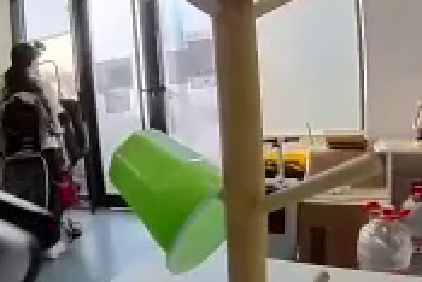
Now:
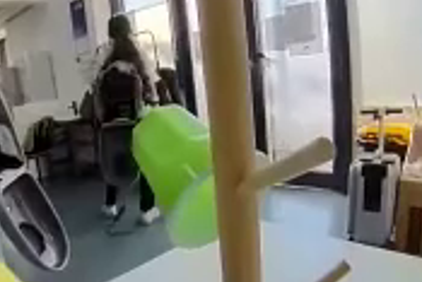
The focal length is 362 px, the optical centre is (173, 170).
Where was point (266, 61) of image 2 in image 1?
[168, 93]
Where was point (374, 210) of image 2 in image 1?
[279, 232]
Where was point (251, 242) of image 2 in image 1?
[258, 259]
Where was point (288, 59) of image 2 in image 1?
[188, 91]
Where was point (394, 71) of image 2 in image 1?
[292, 102]
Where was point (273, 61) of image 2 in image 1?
[176, 94]
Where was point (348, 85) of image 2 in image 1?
hidden
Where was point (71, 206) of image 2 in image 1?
out of view
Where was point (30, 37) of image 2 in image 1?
out of view
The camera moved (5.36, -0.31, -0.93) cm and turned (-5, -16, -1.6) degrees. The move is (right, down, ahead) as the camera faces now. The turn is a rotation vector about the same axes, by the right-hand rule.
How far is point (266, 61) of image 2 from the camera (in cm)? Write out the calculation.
Match in image 1: (168, 93)
Lens distortion: too large to triangulate
Depth by eye ≈ 301.0 cm
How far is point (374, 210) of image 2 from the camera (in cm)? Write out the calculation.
Match in image 1: (279, 232)
Lens distortion: too large to triangulate
Depth by eye ≈ 171.3 cm
